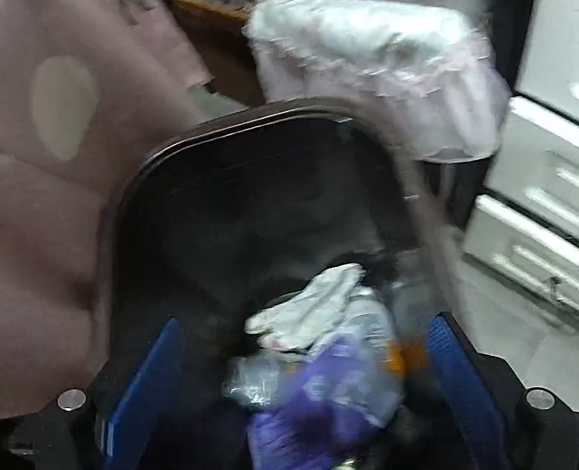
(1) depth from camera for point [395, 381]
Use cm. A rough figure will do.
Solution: 34 cm
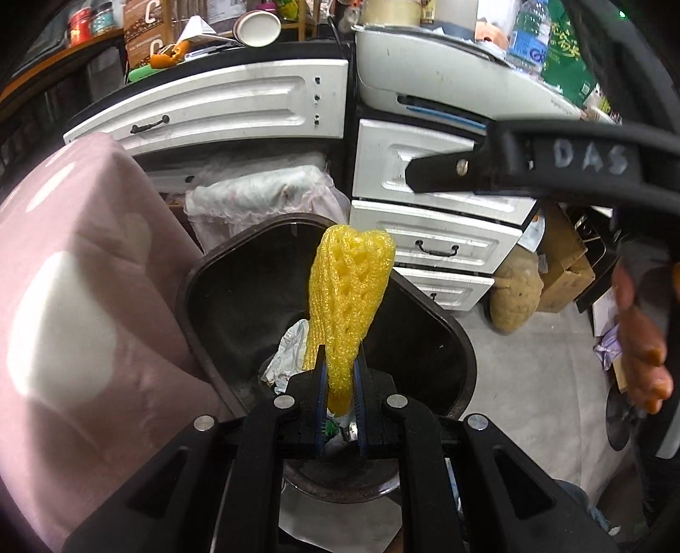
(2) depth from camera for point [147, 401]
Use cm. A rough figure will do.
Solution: 9 cm
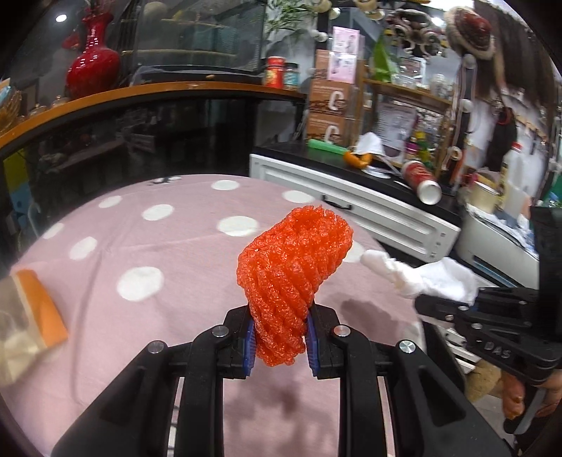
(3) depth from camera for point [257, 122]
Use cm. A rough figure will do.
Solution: 123 cm
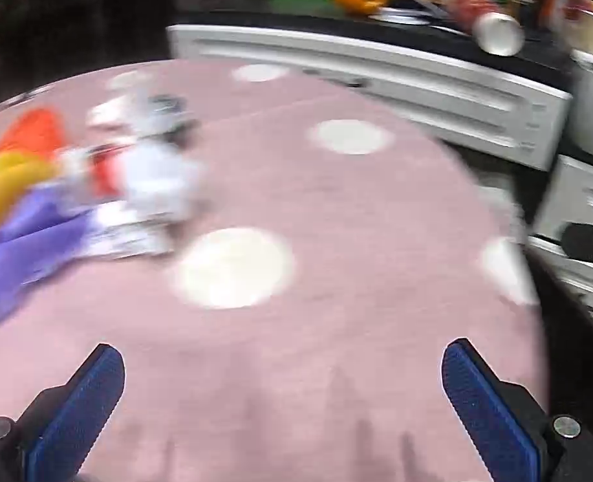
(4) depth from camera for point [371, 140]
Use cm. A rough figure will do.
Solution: 35 cm
